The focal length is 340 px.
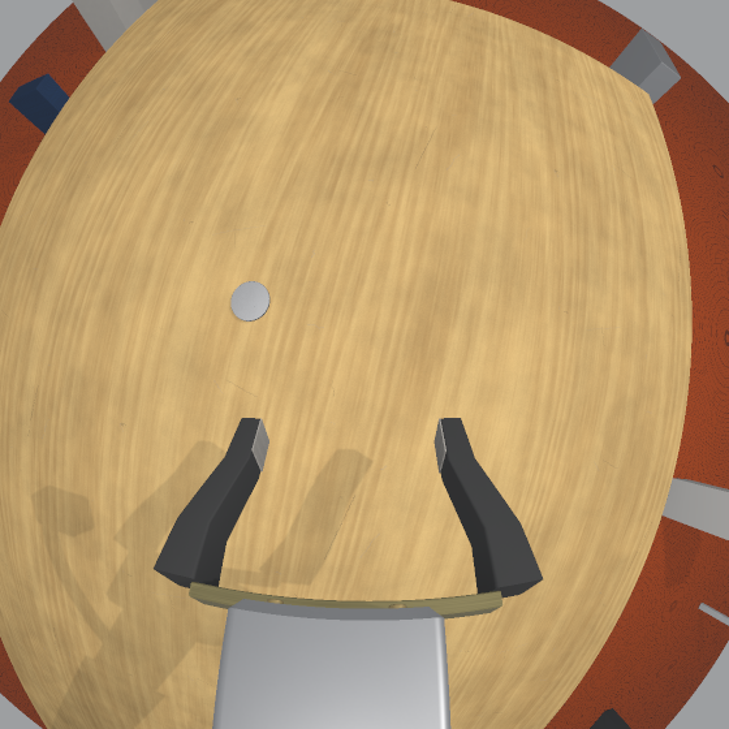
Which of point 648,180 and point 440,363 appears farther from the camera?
point 648,180

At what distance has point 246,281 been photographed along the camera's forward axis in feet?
0.657

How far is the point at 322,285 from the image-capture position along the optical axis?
7.95 inches

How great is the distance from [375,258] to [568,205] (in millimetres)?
166

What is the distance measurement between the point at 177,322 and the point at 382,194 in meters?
0.159

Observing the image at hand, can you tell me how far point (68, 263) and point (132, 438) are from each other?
0.157 metres

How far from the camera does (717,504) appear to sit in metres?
0.804

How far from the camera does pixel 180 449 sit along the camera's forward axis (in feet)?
0.630

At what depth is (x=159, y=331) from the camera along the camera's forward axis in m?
0.196

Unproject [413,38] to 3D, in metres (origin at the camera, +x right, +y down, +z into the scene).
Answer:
(0.048, -0.319, 0.221)

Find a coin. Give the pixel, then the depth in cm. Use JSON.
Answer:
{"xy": [250, 301], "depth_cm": 19.7}

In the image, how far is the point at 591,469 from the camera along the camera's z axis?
0.203 metres

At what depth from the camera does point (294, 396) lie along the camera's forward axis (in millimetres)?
197

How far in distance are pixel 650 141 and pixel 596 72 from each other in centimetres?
11.1

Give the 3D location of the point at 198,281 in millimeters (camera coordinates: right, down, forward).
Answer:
(-108, -54, 199)

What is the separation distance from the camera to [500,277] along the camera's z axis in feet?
0.682
